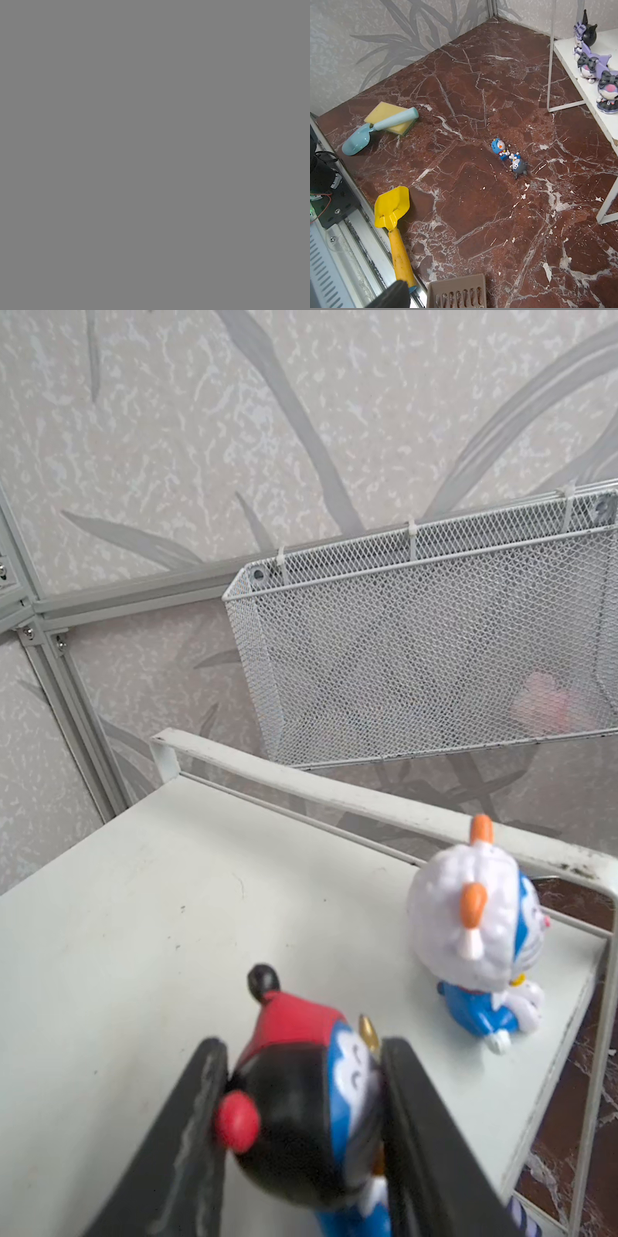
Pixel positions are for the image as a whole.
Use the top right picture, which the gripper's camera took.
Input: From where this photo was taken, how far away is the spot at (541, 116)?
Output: 0.526 m
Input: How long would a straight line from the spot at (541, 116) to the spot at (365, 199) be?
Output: 0.427 m
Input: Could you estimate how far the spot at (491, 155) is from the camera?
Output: 0.496 m
